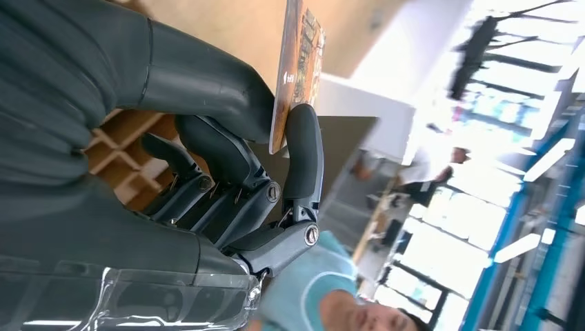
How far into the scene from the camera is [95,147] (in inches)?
9.66

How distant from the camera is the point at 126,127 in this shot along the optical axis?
0.256 m
